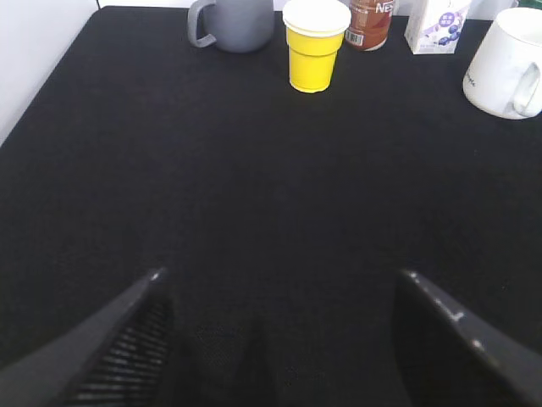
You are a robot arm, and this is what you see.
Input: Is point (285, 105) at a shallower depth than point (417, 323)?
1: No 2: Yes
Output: 1
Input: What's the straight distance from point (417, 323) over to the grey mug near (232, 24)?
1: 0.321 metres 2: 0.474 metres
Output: 2
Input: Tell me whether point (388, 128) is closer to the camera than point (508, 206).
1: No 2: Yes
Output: 1
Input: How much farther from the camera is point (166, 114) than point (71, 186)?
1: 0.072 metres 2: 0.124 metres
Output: 1
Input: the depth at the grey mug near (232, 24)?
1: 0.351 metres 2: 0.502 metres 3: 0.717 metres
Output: 2
